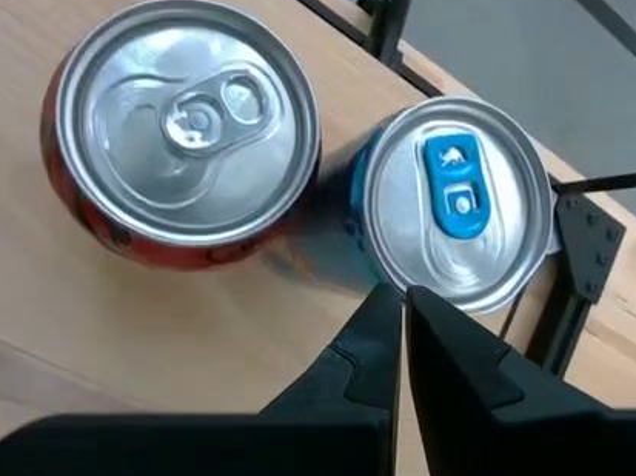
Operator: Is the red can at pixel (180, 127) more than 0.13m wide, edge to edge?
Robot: No.
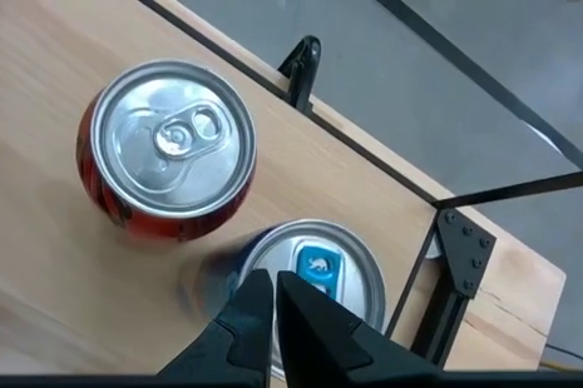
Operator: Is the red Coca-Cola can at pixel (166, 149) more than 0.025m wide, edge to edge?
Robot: Yes.
